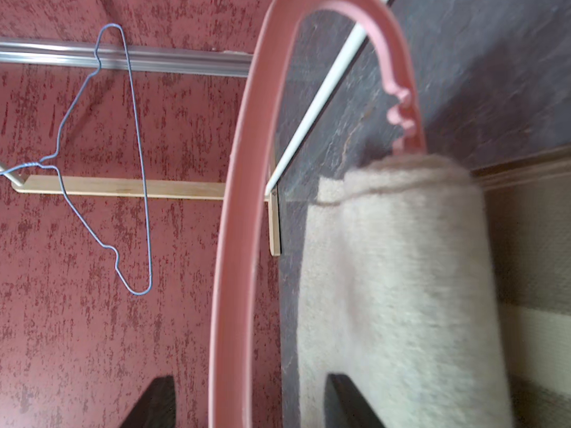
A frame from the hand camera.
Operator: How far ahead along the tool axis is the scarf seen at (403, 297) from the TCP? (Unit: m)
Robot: Roughly 0.065 meters
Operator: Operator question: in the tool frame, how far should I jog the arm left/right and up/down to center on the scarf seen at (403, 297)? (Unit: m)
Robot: 0.072 meters right, then 0.024 meters down
